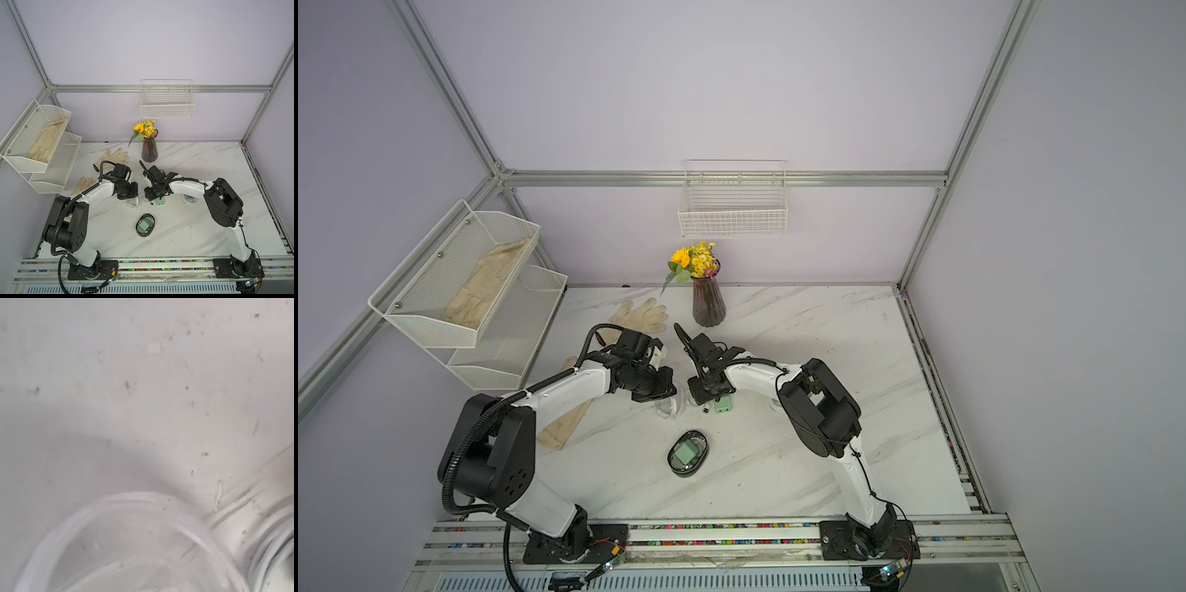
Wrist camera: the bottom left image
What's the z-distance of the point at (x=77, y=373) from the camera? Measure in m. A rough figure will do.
0.12 meters
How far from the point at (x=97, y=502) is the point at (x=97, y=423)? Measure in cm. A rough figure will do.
2 centimeters
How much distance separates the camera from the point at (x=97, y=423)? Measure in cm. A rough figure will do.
13 centimeters
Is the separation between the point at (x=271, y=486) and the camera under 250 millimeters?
yes
